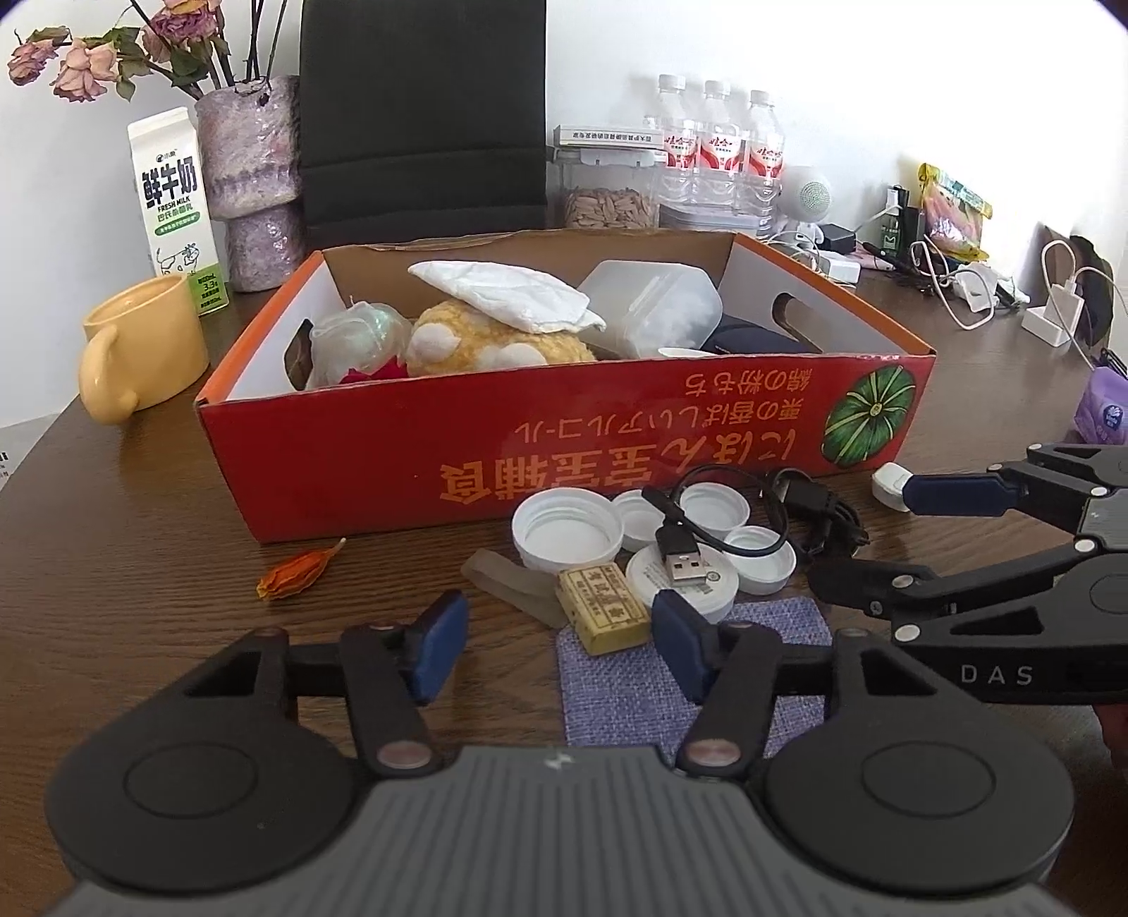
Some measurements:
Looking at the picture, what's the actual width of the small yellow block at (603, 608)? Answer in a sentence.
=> Side to side, the width of the small yellow block at (603, 608) is about 2.2 cm.
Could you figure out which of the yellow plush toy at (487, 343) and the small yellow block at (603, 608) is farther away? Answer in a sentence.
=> Measured from the camera, the farther of the yellow plush toy at (487, 343) and the small yellow block at (603, 608) is the yellow plush toy.
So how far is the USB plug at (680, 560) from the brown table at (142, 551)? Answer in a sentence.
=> Measured in 3D, the distance from the USB plug at (680, 560) to the brown table at (142, 551) is 24.2 cm.
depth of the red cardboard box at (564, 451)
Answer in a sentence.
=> From the viewpoint of this photo, the red cardboard box at (564, 451) is 19.7 cm away.
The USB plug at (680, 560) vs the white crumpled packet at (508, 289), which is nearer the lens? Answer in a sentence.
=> Of the USB plug at (680, 560) and the white crumpled packet at (508, 289), nearest the camera position is the USB plug.
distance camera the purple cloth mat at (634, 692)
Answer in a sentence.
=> The purple cloth mat at (634, 692) is at a depth of 15.2 cm.
